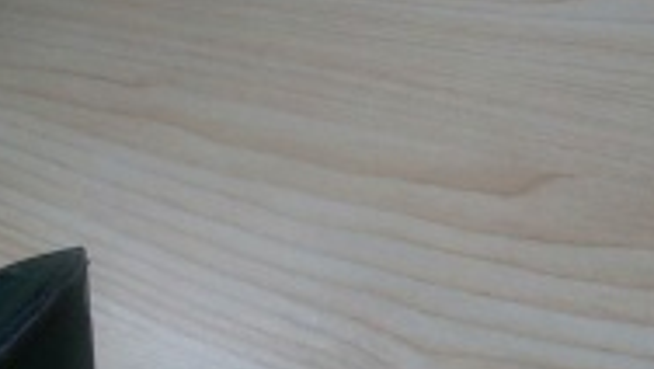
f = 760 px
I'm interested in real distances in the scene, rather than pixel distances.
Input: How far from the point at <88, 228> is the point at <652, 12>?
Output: 19 cm
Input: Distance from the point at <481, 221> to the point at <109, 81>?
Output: 14 cm
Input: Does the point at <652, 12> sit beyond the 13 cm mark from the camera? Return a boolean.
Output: True
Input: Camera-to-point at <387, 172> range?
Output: 21 cm
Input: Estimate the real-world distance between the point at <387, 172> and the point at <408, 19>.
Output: 8 cm
